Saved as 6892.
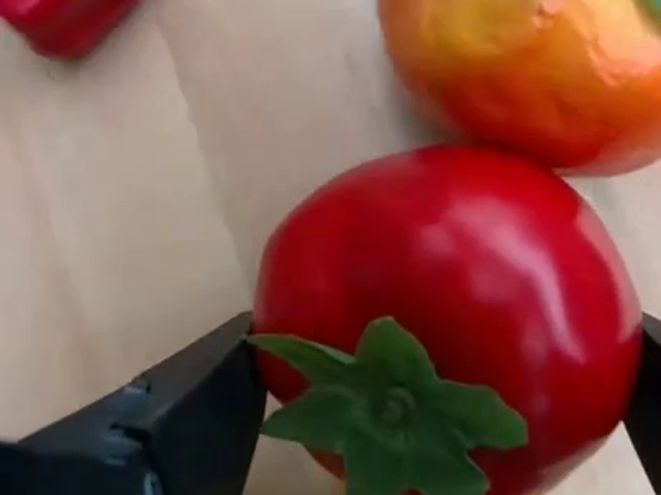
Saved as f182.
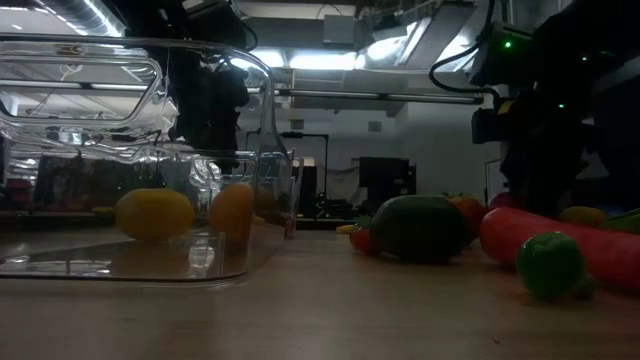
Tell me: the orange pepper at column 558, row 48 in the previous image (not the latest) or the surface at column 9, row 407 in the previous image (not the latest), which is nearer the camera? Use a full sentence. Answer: In the depth comparison of the orange pepper at column 558, row 48 in the previous image (not the latest) and the surface at column 9, row 407 in the previous image (not the latest), the closer one is the orange pepper at column 558, row 48 in the previous image (not the latest).
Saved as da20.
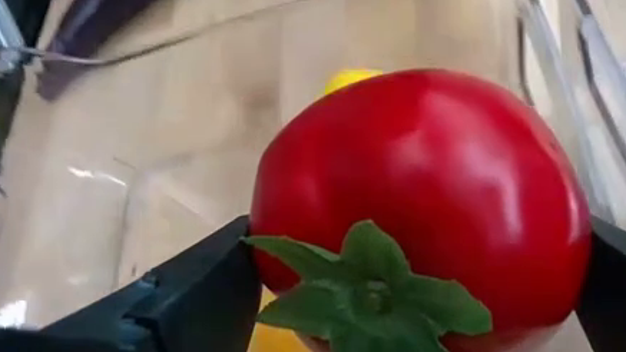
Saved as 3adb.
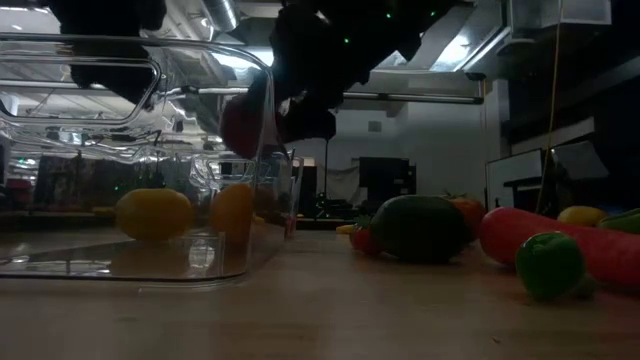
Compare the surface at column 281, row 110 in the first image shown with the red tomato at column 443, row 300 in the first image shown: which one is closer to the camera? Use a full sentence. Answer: The nearer to the camera, of the surface at column 281, row 110 in the first image shown and the red tomato at column 443, row 300 in the first image shown, is the red tomato at column 443, row 300 in the first image shown.
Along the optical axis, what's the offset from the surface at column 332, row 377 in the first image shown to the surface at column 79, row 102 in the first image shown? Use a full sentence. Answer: The depth of the surface at column 79, row 102 in the first image shown minus the depth of the surface at column 332, row 377 in the first image shown comes out to 7.4 cm.
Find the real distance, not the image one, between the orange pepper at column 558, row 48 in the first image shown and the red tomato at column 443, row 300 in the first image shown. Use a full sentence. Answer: The distance of the orange pepper at column 558, row 48 in the first image shown from the red tomato at column 443, row 300 in the first image shown is about 4.0 cm.
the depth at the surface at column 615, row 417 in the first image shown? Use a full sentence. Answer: Along the camera's viewing axis, the surface at column 615, row 417 in the first image shown is 7.8 cm out.
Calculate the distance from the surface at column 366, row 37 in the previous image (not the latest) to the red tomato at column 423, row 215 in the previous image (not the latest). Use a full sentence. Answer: Going straight from the surface at column 366, row 37 in the previous image (not the latest) to the red tomato at column 423, row 215 in the previous image (not the latest) covers 23.3 cm.
